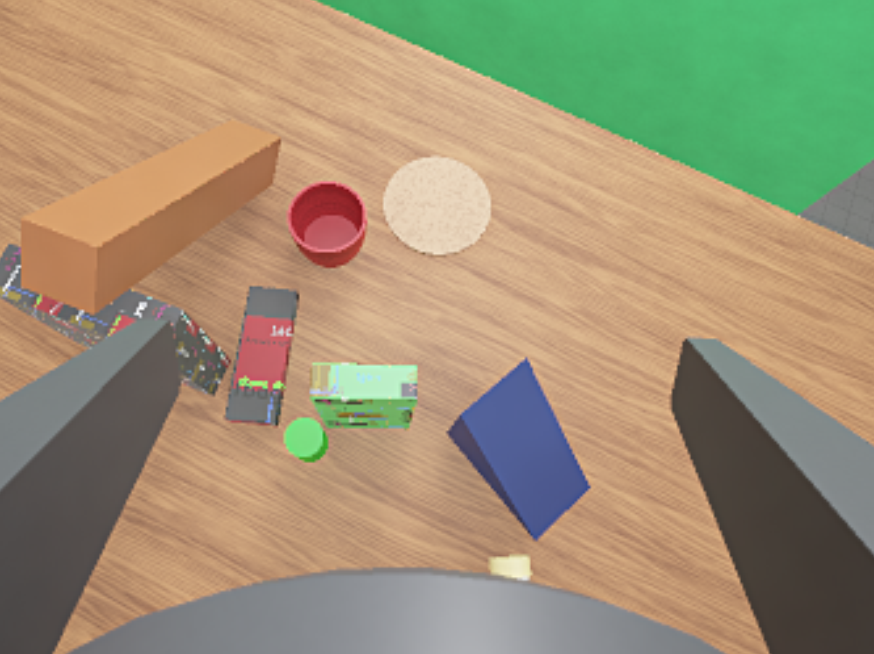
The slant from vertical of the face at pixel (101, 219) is 48°.
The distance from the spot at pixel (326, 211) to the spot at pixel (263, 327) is 12.4 cm.
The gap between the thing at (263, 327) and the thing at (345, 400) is 3.9 cm.
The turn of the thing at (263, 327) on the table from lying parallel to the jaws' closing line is 87°.
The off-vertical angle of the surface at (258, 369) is 90°.
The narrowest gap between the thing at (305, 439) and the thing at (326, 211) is 13.5 cm.
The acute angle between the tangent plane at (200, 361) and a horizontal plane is 90°.
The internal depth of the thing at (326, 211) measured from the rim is 5.1 cm.
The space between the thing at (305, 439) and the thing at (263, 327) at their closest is 1.6 cm.
